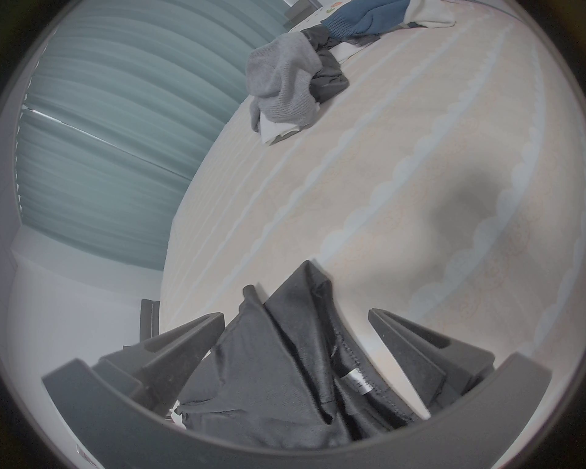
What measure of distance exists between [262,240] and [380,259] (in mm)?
141

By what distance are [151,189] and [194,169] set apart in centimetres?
49.3

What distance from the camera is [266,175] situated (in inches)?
9.63

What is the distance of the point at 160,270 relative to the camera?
77.73 inches

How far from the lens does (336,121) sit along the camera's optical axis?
0.174 metres

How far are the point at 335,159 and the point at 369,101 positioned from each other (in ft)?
0.311

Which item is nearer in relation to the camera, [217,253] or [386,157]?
[386,157]

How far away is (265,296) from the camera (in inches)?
6.63

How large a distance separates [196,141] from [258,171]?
1.282 m

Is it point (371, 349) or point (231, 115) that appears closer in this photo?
point (371, 349)

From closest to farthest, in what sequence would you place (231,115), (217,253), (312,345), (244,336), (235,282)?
(312,345) → (244,336) → (235,282) → (217,253) → (231,115)

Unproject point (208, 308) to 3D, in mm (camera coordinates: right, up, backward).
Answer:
(-158, -138, -257)

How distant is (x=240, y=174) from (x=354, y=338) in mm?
345

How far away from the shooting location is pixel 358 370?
0.085 meters

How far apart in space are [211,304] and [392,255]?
28.8 centimetres

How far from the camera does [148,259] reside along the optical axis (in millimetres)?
1729

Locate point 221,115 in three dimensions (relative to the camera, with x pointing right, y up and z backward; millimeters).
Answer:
(-566, 951, -1010)

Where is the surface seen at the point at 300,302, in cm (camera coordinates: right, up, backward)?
(0.6, -5.8, -12.8)

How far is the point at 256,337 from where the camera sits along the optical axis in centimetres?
15.4

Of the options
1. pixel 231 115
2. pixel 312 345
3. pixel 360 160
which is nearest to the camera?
pixel 312 345

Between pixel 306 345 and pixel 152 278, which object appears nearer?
pixel 306 345

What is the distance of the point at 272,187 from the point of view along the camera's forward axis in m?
0.223

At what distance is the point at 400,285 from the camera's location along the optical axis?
0.299 feet
